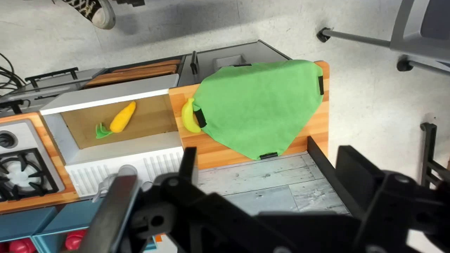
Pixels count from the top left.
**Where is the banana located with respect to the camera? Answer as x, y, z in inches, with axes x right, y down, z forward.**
[-3.6, -1.0, 25.4]

